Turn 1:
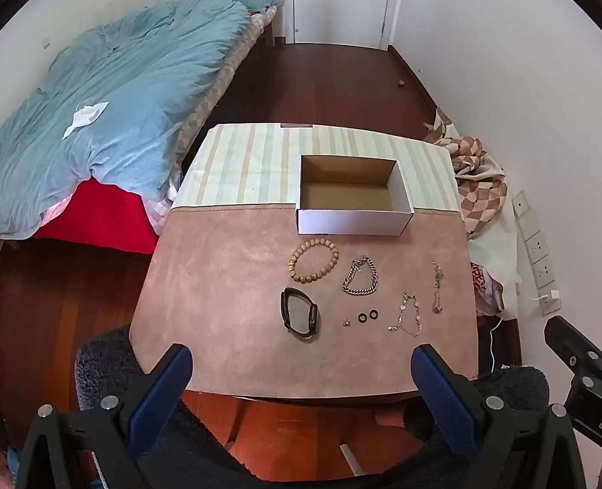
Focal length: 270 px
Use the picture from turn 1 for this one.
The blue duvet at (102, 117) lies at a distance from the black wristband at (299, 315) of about 57 cm.
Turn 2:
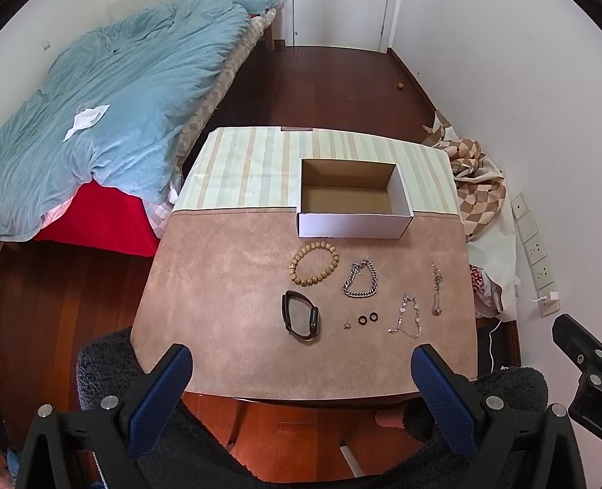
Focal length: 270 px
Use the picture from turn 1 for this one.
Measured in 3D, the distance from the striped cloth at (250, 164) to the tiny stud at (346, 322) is 36 cm.
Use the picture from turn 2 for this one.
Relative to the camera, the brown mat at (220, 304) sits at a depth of 39 cm.
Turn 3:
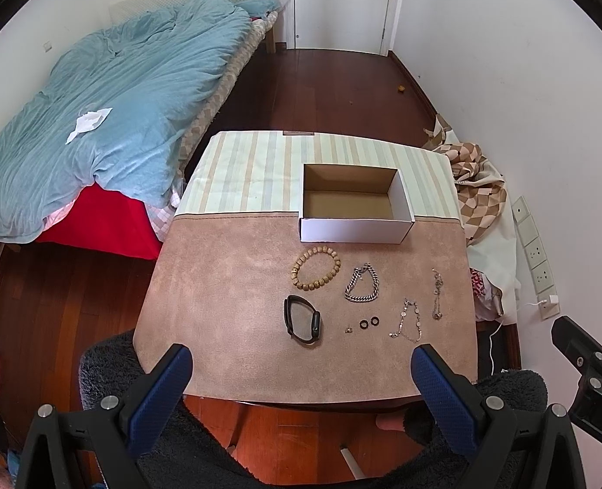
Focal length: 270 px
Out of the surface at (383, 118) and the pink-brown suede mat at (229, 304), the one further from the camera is the surface at (383, 118).
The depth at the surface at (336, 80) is 162 cm.
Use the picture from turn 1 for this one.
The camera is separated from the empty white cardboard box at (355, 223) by 41 cm.
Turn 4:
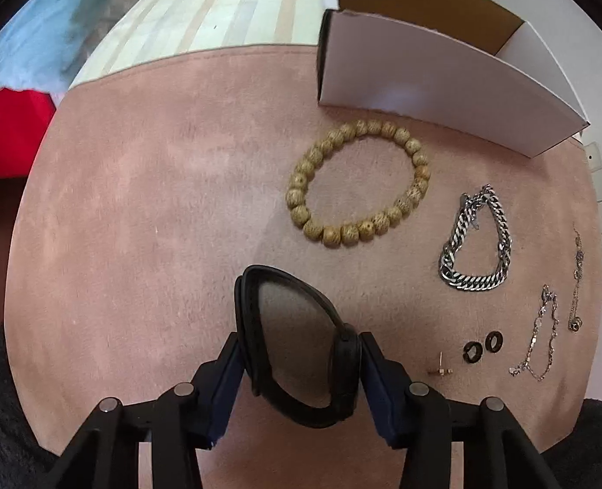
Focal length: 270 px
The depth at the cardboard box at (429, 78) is 11 cm.
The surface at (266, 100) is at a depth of 14 cm.
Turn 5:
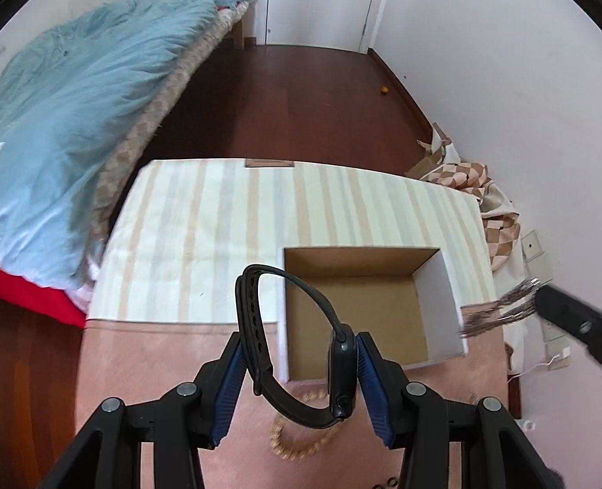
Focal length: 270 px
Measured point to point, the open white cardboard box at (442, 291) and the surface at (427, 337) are 6 cm apart.
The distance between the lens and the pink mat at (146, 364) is 23 cm.
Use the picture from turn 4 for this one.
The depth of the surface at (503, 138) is 14 cm.
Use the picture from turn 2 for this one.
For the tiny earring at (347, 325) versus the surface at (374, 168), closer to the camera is the tiny earring at (347, 325).
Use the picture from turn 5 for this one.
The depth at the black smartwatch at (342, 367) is 9 cm.
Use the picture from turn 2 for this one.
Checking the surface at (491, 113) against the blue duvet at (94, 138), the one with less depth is the blue duvet at (94, 138).
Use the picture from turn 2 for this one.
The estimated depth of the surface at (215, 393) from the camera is 32 cm.
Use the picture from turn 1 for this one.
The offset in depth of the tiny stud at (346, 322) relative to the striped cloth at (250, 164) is -15 cm.
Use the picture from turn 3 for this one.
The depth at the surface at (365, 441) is 61 cm.
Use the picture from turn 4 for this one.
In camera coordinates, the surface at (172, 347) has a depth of 12 cm.
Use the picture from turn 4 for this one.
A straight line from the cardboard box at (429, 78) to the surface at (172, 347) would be 19 cm long.
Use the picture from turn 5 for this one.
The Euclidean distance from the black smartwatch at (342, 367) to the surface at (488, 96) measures 115 cm.
